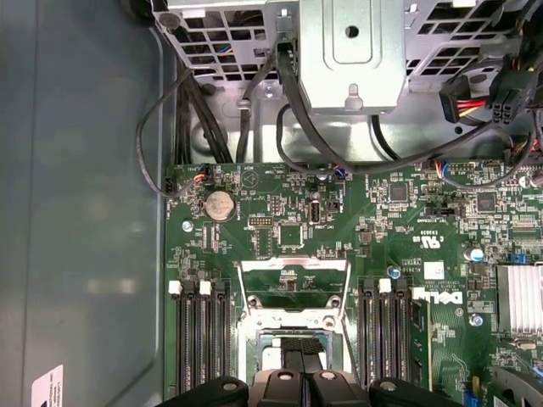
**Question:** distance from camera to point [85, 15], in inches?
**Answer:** 6.0 inches from the camera.

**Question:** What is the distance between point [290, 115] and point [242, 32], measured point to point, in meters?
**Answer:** Best guess: 0.077 meters.

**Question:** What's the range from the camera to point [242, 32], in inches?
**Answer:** Its depth is about 7.3 inches.

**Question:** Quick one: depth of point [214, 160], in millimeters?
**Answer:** Estimated at 255 millimeters.

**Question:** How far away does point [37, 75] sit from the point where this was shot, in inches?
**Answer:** I'd say 4.8 inches.

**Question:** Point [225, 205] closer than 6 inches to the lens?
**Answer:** Nope.

